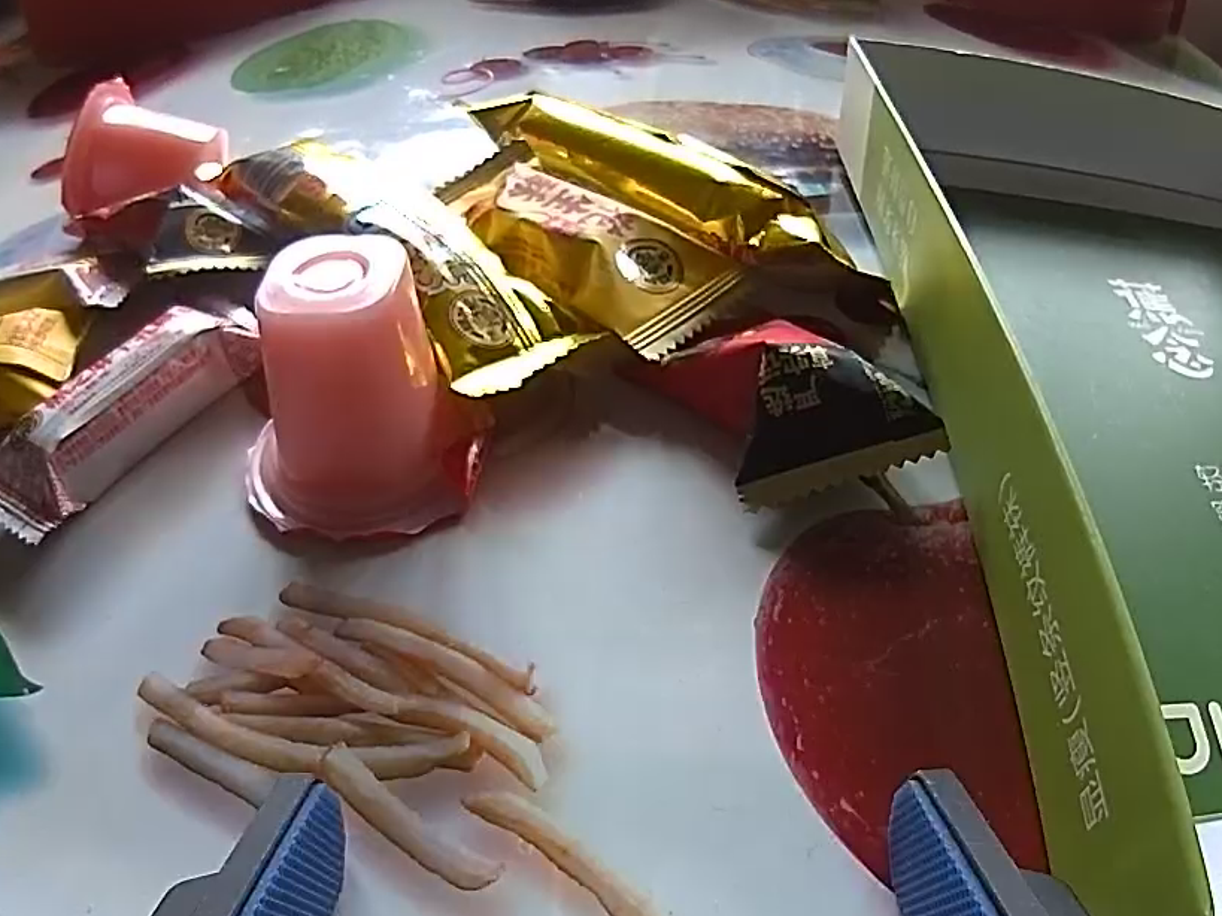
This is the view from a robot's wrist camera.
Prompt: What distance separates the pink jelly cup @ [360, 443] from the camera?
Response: Maybe 0.150 meters.

